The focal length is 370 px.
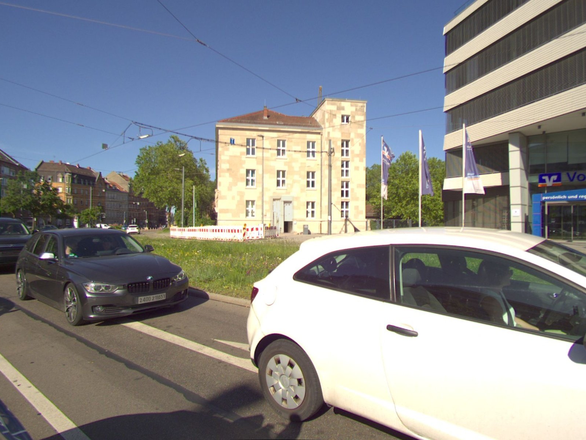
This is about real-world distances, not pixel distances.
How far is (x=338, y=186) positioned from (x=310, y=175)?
374 centimetres

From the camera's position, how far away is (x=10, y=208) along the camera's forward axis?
69.1 metres

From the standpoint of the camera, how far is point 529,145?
3041 cm

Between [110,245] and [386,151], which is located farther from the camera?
[386,151]

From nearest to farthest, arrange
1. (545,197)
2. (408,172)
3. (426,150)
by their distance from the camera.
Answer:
(426,150), (545,197), (408,172)

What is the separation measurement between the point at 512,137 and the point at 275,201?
2367 cm

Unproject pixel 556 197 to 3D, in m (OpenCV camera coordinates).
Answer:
(18.81, -1.57, 26.92)

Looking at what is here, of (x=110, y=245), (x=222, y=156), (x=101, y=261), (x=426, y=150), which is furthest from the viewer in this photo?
(x=222, y=156)

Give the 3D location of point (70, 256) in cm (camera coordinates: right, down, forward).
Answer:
(-407, 65, 653)

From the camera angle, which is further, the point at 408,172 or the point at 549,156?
the point at 408,172

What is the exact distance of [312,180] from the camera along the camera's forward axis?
4370 cm

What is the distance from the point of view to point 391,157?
24.7 meters

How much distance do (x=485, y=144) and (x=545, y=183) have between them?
19.1ft

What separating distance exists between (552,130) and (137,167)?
192ft

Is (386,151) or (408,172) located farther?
(408,172)

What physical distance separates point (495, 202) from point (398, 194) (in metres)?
32.6

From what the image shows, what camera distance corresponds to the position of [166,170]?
7215 cm

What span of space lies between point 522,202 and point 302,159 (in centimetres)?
2266

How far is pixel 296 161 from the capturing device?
142 ft

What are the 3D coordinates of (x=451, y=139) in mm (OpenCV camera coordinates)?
(14750, -7241, 34640)

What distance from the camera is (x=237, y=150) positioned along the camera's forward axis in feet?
137

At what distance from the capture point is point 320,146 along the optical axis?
43.7 metres

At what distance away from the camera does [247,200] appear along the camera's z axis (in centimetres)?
4185
